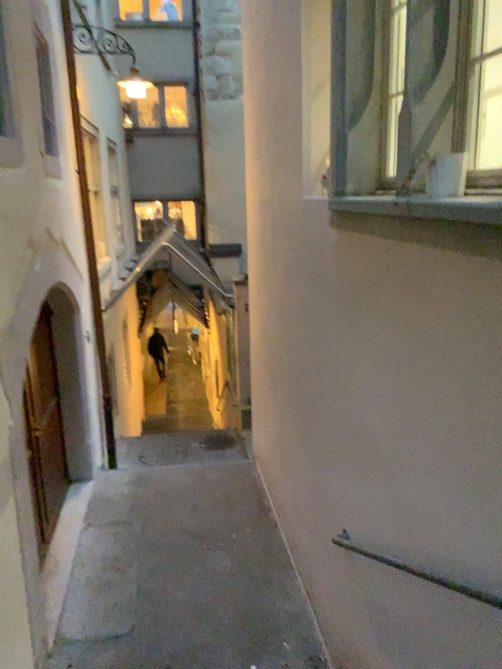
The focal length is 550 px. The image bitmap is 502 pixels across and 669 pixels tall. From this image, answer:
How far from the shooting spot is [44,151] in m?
3.89

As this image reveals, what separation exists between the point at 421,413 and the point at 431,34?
131cm

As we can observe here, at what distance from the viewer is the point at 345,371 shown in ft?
9.19

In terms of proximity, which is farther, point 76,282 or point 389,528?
point 76,282

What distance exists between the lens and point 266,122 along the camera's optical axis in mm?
4637

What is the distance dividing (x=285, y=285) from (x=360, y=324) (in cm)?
164

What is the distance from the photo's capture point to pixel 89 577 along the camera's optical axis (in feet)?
13.8

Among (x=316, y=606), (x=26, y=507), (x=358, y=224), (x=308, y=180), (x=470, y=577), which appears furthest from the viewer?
(x=316, y=606)

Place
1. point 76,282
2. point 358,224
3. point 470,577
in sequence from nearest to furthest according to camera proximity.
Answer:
point 470,577 → point 358,224 → point 76,282

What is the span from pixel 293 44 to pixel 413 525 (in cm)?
289

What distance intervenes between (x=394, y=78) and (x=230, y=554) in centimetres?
361

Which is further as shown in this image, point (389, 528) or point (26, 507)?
point (26, 507)

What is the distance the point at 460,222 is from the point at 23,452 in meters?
2.39

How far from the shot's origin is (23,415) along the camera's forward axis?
9.91 feet

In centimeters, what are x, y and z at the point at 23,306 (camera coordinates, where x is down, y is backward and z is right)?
(-11, -297, -121)

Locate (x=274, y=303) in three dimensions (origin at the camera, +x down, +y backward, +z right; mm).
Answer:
(-194, -4492, 199)

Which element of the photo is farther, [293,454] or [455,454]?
[293,454]

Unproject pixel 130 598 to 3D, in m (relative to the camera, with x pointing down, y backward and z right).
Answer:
(1.94, -3.96, -0.85)

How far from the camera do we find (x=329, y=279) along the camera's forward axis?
9.75 feet

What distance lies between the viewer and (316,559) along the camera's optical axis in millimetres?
3559

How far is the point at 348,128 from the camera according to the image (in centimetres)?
269

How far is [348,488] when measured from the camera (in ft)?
9.43

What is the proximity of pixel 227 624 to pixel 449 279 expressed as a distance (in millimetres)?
3032
